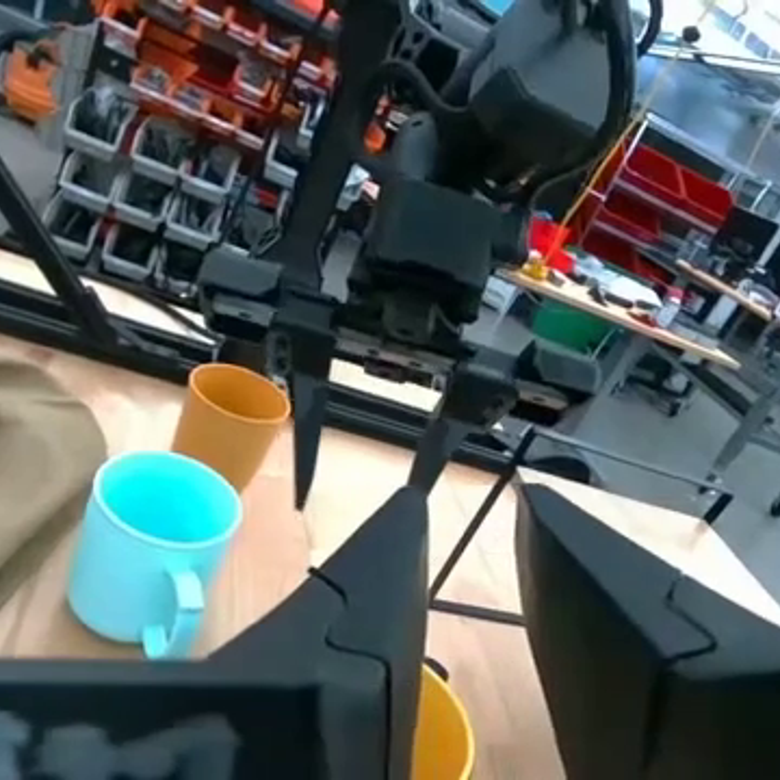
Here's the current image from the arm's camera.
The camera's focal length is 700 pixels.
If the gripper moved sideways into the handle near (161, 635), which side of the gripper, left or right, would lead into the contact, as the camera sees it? left
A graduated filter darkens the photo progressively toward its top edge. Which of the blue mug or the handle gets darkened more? the blue mug
